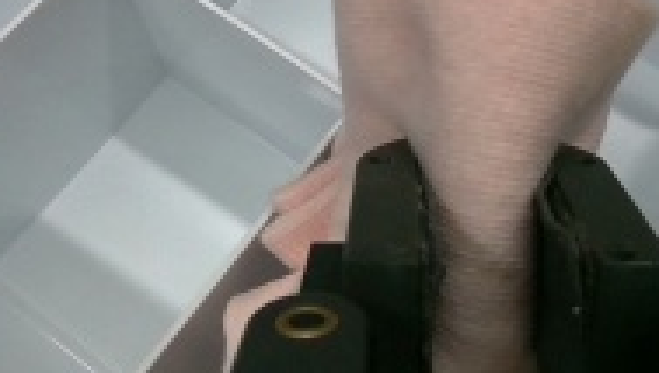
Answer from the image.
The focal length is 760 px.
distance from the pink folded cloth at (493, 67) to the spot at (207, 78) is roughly 113 millimetres
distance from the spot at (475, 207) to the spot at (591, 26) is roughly 25 millimetres
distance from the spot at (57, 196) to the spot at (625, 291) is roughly 156 millimetres
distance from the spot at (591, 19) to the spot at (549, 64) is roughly 7 millimetres
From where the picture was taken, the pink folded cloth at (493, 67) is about 85 millimetres away.
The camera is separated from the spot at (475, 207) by 89 millimetres.
